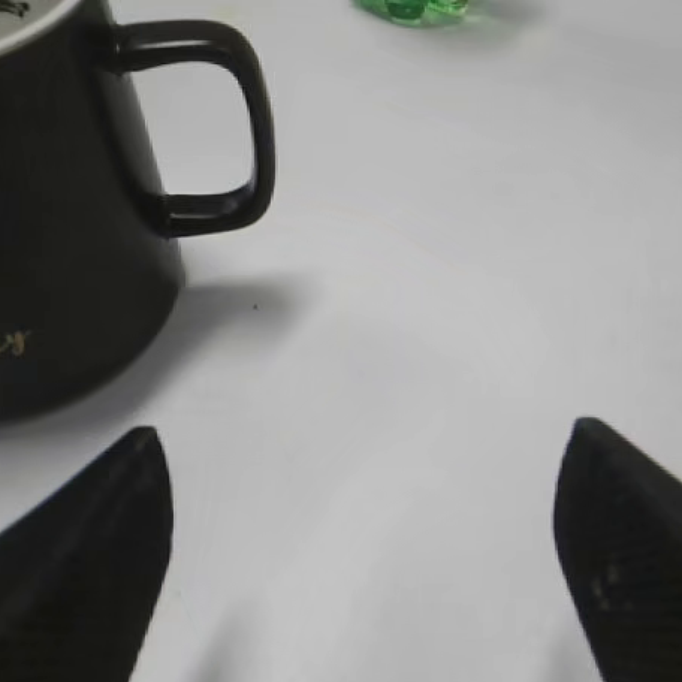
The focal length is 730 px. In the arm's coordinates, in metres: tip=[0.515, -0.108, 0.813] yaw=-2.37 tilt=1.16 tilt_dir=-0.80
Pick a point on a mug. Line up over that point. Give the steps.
Mug: pixel (14, 255)
Going straight down, the gripper lands at: (361, 595)
Offset right in the image ≈ -0.071 m
Offset up in the image ≈ 0.051 m
Image right, in the arm's axes = (cos(yaw), sin(yaw)) = (cos(-2.37), sin(-2.37)) = (-0.717, -0.697)
Image up, in the arm's axes = (-sin(yaw), cos(yaw)) = (0.697, -0.717)
Move = offset right × image right + offset up × image up = -0.071 × (-0.717, -0.697) + 0.051 × (0.697, -0.717) = (0.086, 0.013) m
Target = tip + move = (0.515, -0.108) + (0.086, 0.013) = (0.601, -0.095) m
Length of the move = √(0.086² + 0.013²) = 0.087 m
Lined up before moving (within 0.02 m)? 0.087 ≥ 0.02, so no
